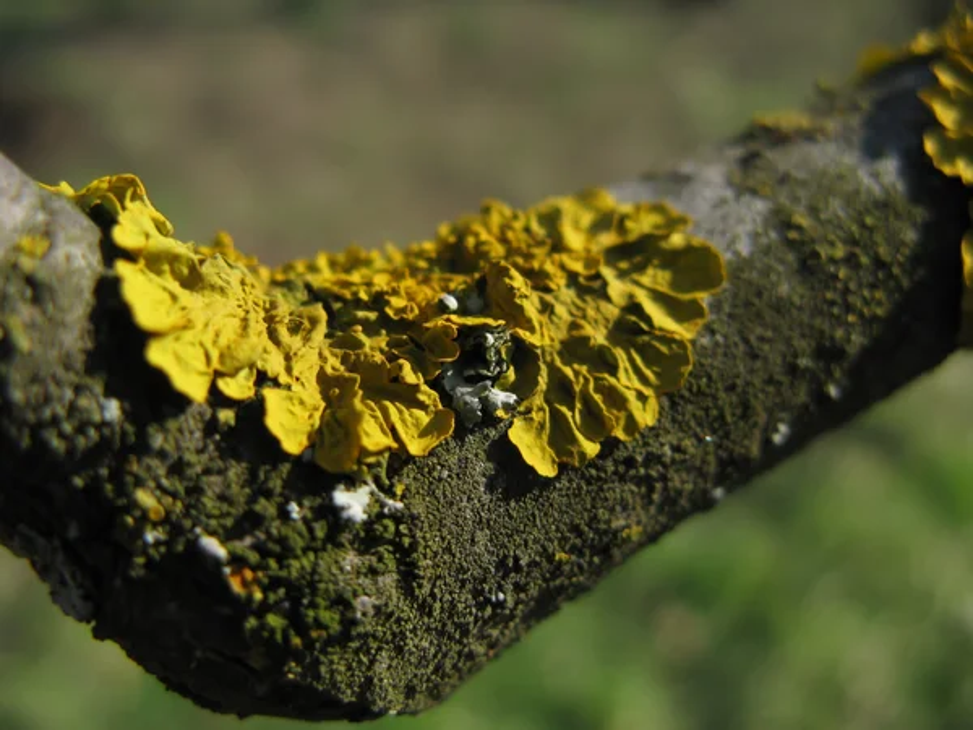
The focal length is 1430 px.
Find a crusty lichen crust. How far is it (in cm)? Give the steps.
Position in the image: (428, 326)
Edge pixels: (132, 317), (696, 331)
Size in pixels = √((696 - 132)² + (331 - 317)²) = 564 px
Actual size ≈ 4.1 cm
Distance from the camera = focal length × actual size / size in pixels = 1430 × 4.1 / 564 = 10.4 cm
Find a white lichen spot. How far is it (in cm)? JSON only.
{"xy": [480, 401], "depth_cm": 10.0}
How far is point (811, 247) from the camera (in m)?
0.117
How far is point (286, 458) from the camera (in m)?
0.094
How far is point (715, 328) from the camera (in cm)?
11.2
